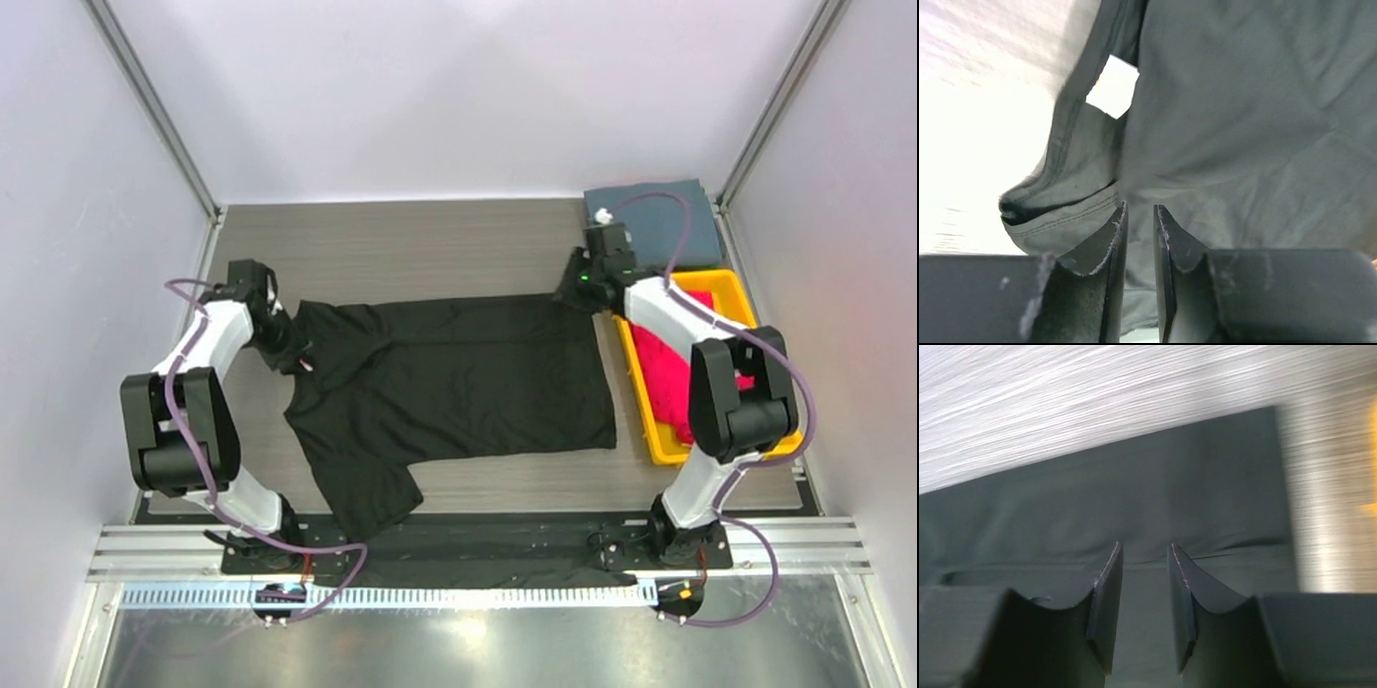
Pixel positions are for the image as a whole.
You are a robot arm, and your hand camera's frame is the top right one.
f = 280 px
Forward distance along the gripper's pointing direction, fingertips to the cloth seen at (1241, 107)? (Unit: centimetres) Number only. 7.6
find the forward offset of the white neck label seen at (1114, 87) from the fingertips along the gripper's axis
(Unit: centimetres) Number only. 5.5
How far left or right of the fingertips is the white neck label seen at (1114, 87)? (Unit: centimetres) 1.5 left
Test item: indicate whether the cloth seen at (1241, 107) is located left or right of the gripper. right
